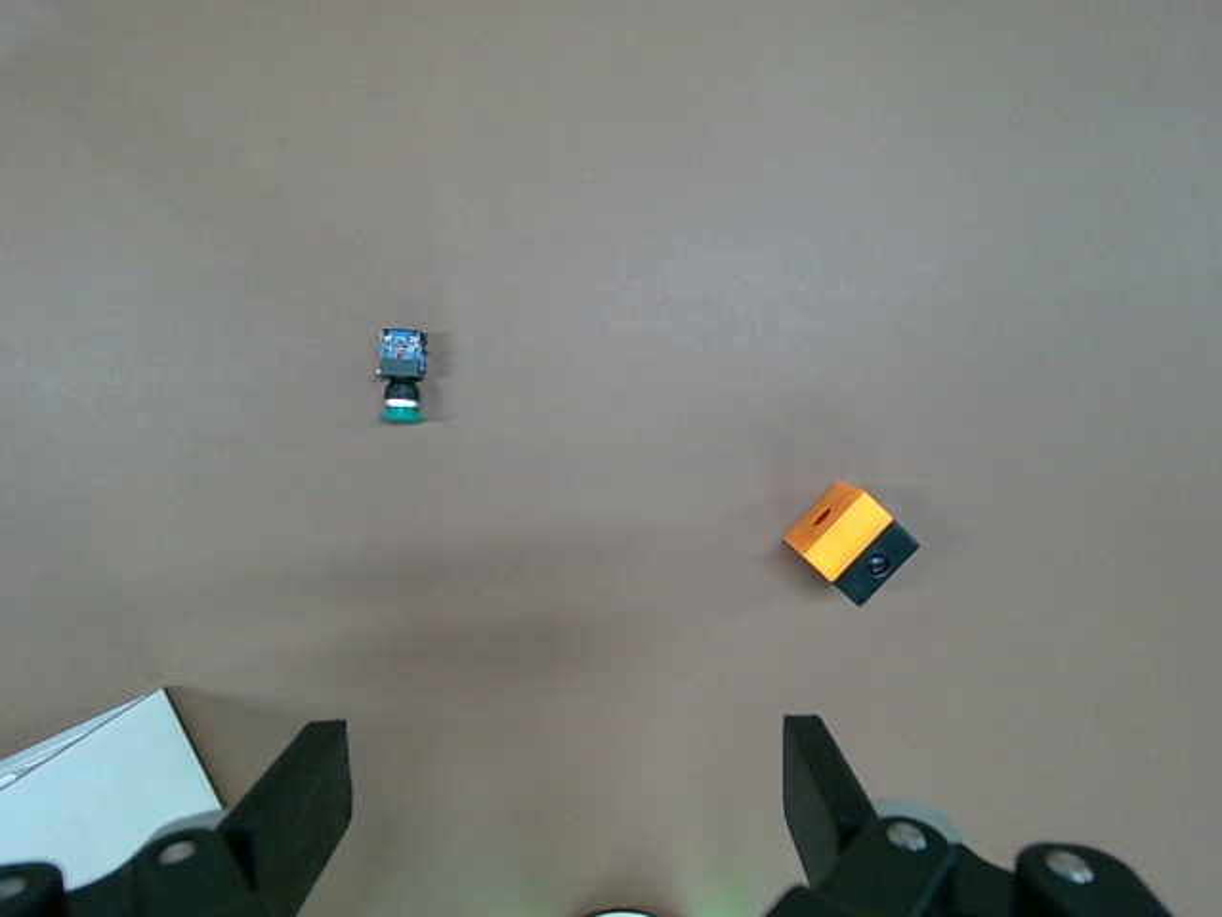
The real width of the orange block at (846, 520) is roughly 7 cm.
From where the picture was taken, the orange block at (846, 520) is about 59 cm away.
